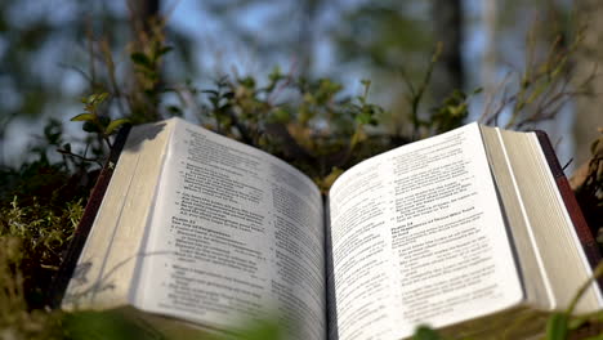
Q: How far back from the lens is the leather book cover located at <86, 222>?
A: Looks like 870 mm.
